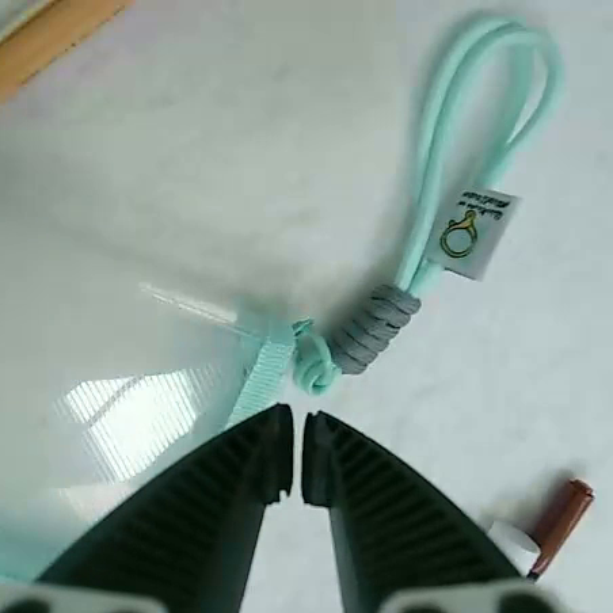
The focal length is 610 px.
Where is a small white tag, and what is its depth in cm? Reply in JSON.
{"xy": [464, 238], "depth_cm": 21.4}
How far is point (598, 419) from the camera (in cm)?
25.2
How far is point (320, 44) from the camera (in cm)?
19.5
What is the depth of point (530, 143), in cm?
21.5
